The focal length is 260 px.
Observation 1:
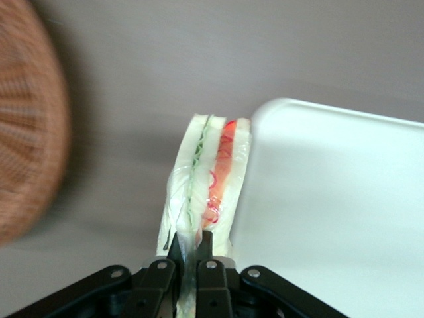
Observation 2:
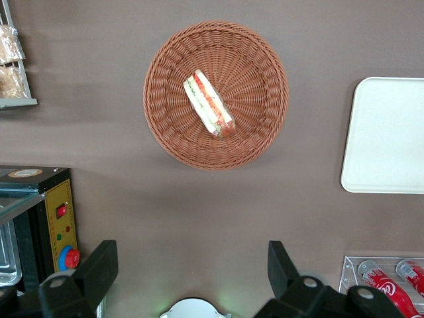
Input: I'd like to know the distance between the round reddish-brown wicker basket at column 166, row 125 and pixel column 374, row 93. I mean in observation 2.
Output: ~463 millimeters.
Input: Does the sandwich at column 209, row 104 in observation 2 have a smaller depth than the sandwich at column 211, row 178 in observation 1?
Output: No.
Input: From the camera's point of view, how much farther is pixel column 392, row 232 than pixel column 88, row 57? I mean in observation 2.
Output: ~103 millimeters.
